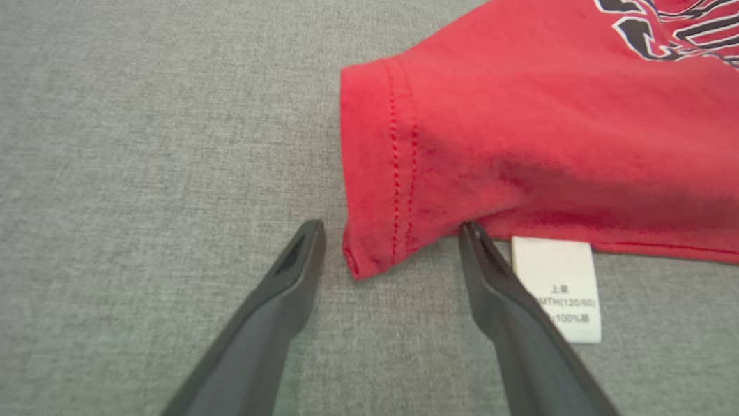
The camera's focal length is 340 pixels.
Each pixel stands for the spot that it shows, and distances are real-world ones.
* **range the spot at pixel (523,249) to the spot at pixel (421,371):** 2 inches
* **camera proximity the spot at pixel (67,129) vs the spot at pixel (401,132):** The spot at pixel (401,132)
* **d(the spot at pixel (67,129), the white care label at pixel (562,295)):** 7 inches
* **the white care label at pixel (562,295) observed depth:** 4 inches
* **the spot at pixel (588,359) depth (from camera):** 4 inches
